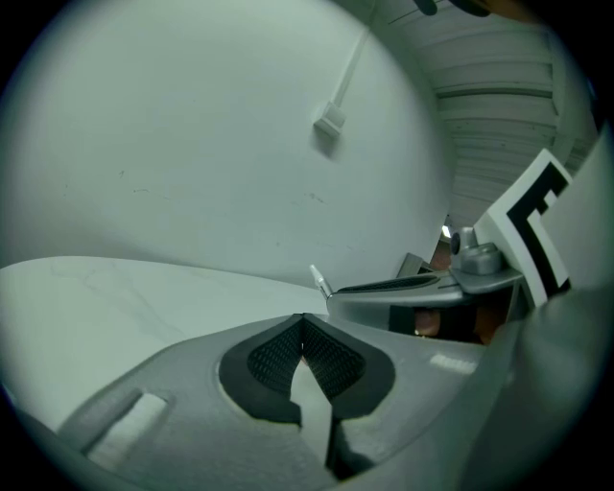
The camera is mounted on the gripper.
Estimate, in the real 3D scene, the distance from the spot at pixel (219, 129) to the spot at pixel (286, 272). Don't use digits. fifty centimetres
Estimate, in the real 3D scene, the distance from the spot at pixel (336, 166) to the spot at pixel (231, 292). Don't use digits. fifty-three centimetres
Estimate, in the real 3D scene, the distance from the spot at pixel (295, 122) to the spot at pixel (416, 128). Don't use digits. ninety-one centimetres
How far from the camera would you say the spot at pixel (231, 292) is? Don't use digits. thirty-four centimetres
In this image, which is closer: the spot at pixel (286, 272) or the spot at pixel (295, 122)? the spot at pixel (295, 122)
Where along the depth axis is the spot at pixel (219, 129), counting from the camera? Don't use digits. twenty-nine centimetres
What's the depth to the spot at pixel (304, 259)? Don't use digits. fifty-five centimetres
